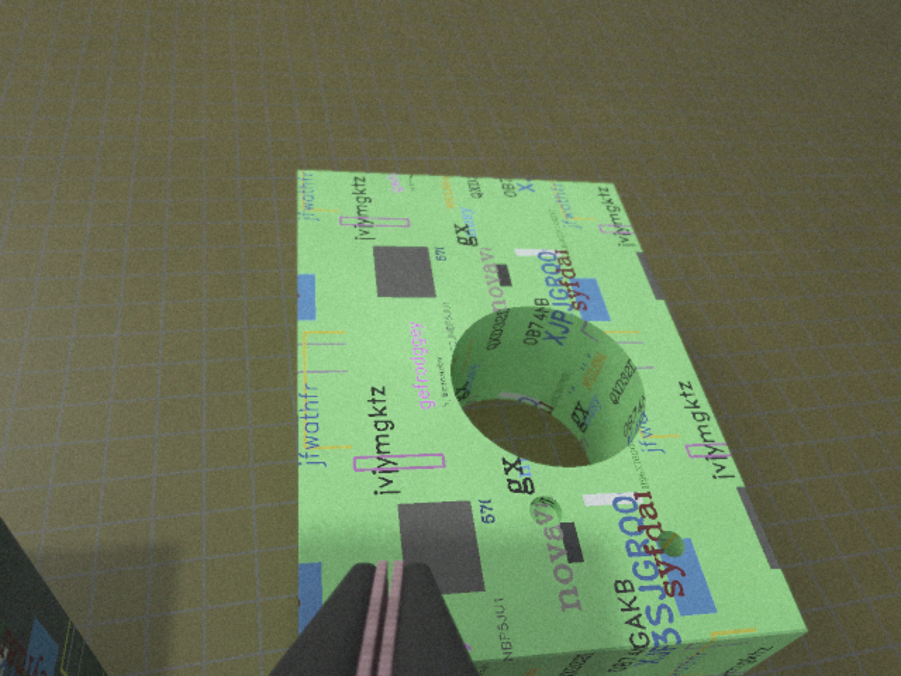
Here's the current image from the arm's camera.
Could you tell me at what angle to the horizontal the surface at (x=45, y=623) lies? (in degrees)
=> 90
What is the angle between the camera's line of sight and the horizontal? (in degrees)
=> 49
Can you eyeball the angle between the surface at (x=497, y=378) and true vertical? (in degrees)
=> 0
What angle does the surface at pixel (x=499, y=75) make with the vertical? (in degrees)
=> 90
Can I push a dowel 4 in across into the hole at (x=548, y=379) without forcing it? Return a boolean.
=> false
